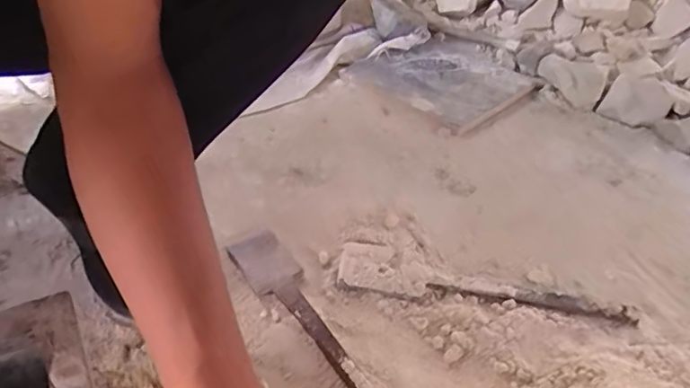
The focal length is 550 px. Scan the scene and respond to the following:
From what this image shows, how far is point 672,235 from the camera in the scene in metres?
0.691

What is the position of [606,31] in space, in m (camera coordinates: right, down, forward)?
(0.480, -0.297, 1.003)

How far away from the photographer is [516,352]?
53.5cm

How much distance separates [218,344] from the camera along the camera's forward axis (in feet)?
1.052

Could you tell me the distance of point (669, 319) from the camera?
1.953 ft

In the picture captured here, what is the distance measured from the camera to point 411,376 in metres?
0.515

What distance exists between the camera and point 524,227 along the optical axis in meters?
0.690

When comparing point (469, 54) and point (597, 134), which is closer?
point (597, 134)

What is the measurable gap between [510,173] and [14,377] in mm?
632

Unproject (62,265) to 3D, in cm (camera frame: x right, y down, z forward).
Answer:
(-29.8, 7.5, 57.7)

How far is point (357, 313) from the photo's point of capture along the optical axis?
1.853 feet

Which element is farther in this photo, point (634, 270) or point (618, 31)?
point (618, 31)

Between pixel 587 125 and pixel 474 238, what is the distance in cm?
35.6

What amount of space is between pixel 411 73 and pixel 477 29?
23.6cm

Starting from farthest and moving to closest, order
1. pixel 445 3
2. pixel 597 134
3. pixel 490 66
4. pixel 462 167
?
pixel 445 3, pixel 490 66, pixel 597 134, pixel 462 167

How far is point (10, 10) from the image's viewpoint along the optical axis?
0.625m

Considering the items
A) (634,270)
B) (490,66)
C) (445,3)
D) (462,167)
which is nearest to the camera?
(634,270)

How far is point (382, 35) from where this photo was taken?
1032 mm

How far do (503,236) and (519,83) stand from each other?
14.64 inches

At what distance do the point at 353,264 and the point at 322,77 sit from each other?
0.437 metres

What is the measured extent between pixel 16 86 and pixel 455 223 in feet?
2.171

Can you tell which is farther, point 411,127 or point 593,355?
point 411,127

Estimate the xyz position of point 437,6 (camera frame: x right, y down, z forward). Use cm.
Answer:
(19.2, -38.6, 112.9)
